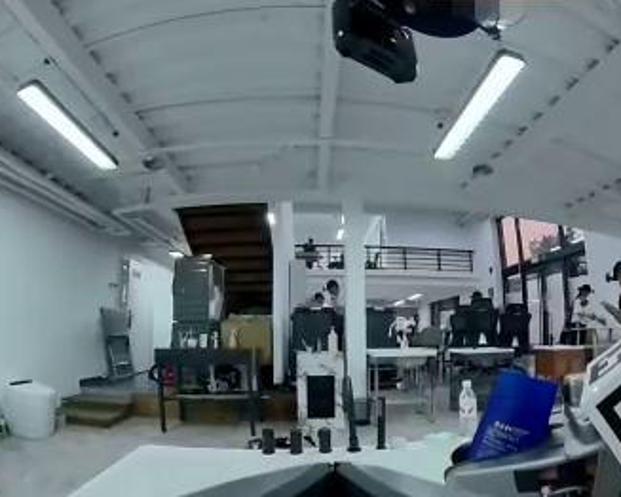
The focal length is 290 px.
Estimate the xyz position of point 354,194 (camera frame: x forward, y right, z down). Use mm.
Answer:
(3464, 510, -651)

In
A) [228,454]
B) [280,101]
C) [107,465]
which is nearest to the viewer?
[228,454]

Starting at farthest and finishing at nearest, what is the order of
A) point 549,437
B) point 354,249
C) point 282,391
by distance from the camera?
point 354,249 > point 282,391 > point 549,437

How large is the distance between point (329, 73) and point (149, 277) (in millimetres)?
4617

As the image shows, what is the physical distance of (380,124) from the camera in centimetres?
259.4

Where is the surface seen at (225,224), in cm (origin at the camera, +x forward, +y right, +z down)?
(406.7, -119.5, -35.8)

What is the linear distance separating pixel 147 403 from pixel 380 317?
289.0 cm

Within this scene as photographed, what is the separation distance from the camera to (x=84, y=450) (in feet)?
5.39

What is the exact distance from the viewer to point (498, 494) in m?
0.12

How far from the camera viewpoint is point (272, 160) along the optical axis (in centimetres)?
317.3

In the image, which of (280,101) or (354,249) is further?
(354,249)

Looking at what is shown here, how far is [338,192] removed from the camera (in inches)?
135.98

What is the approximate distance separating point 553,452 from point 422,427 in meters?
2.93

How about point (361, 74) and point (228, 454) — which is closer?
point (228, 454)

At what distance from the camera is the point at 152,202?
3.42 m

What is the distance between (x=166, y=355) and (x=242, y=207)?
7.269 feet

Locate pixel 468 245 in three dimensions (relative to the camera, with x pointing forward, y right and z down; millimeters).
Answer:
(5581, 3248, -178)

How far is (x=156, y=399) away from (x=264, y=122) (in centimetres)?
305.7

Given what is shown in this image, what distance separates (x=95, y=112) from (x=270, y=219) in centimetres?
240.3

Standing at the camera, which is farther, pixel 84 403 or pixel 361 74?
pixel 84 403

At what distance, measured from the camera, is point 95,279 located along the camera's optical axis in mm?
3601

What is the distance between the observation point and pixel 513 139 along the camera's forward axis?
2509mm

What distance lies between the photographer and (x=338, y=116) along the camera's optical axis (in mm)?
2526
